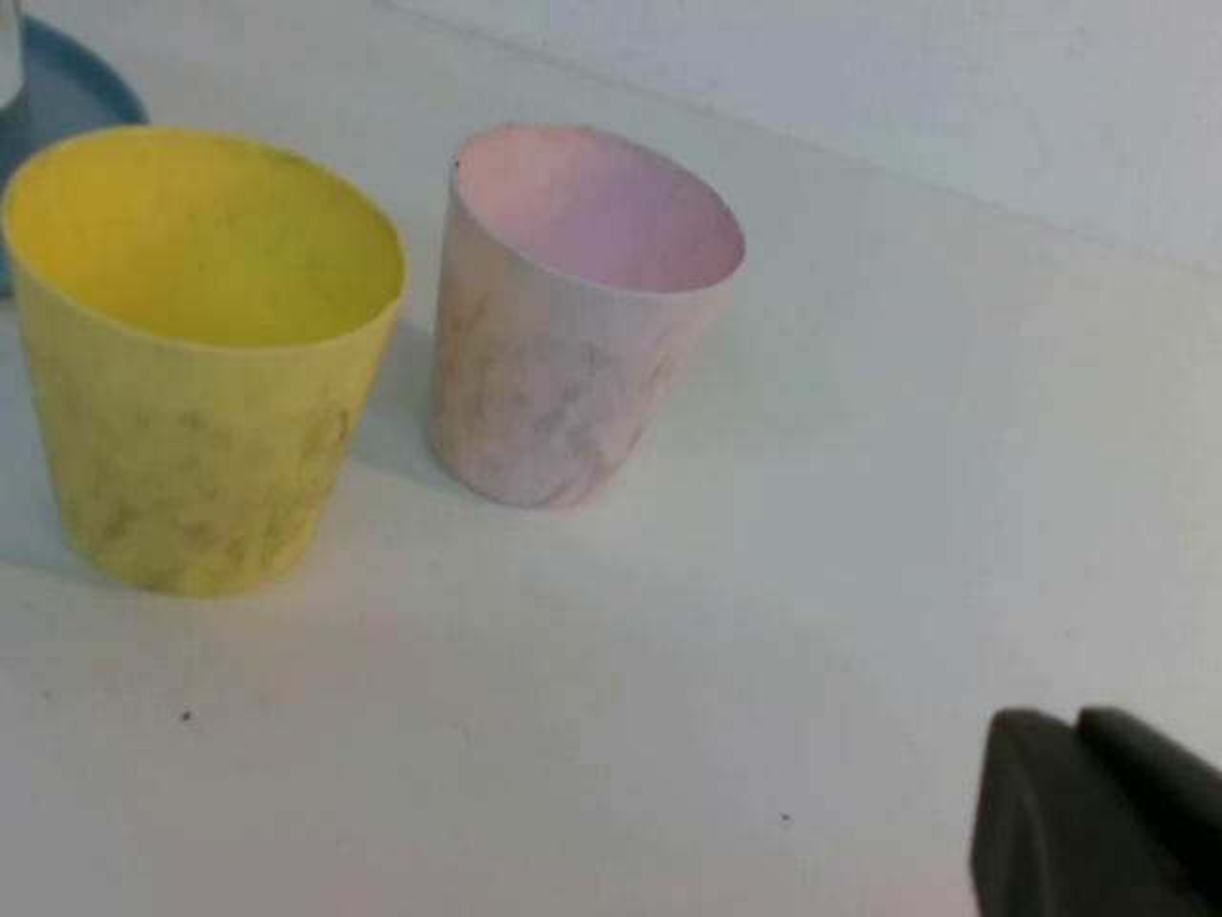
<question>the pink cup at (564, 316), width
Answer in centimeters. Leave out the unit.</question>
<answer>8.0</answer>
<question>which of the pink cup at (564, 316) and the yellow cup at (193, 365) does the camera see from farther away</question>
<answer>pink cup</answer>
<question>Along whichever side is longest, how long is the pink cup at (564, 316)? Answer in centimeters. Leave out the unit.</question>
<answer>12.0</answer>
